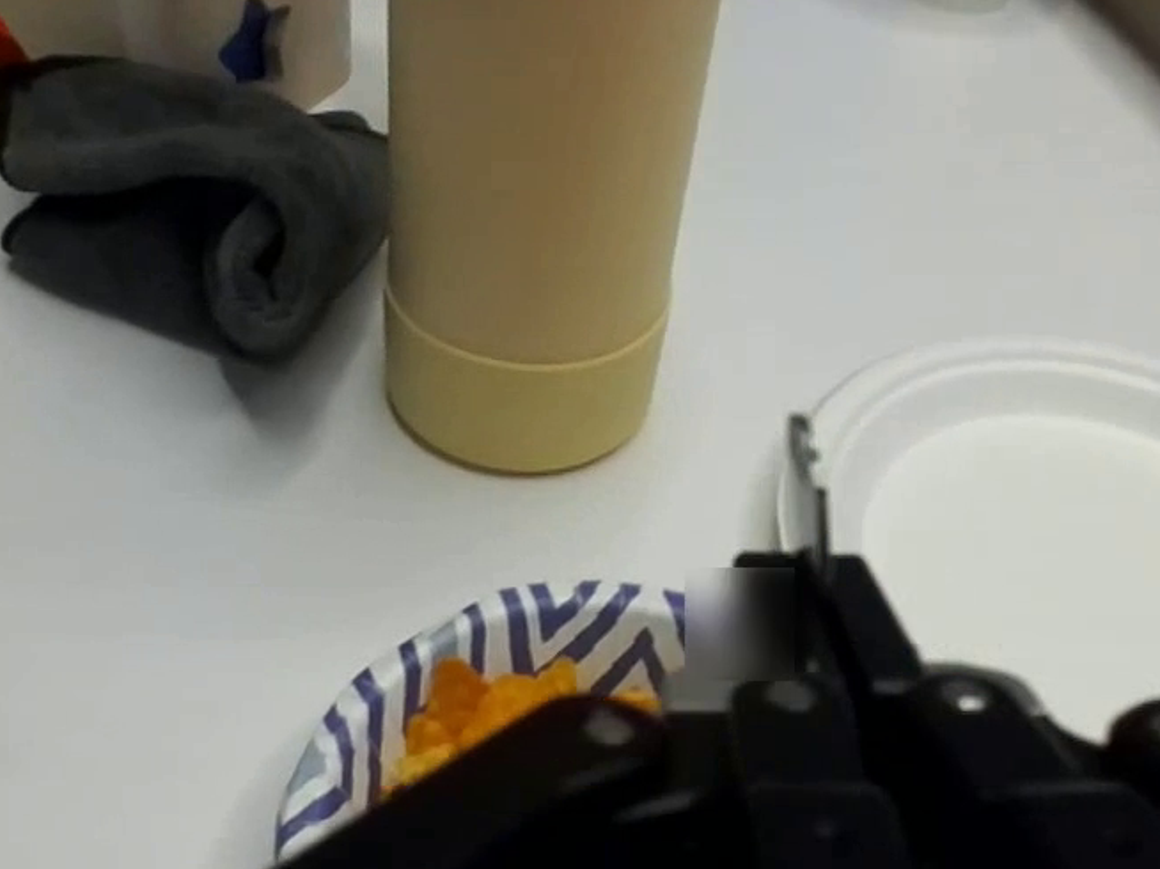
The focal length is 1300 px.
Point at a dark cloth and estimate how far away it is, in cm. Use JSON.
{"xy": [204, 227], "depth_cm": 43.2}
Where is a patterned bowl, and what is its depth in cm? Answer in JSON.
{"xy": [607, 626], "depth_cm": 34.5}
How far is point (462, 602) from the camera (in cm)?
39.0
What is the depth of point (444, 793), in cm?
11.0
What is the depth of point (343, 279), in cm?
45.1
